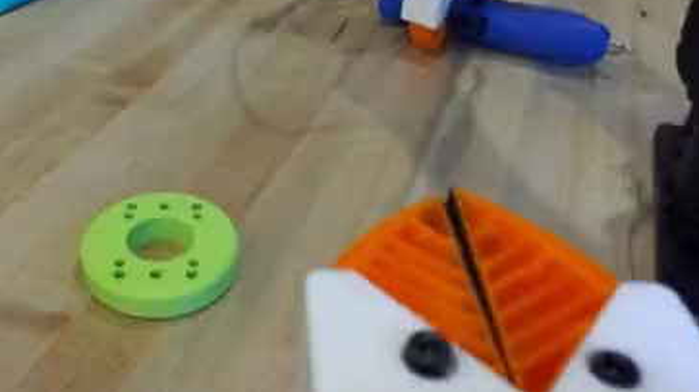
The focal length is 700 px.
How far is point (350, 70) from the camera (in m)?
0.607
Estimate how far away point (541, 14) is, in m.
0.612
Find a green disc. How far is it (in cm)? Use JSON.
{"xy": [153, 286], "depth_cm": 36.8}
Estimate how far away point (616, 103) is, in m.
0.580
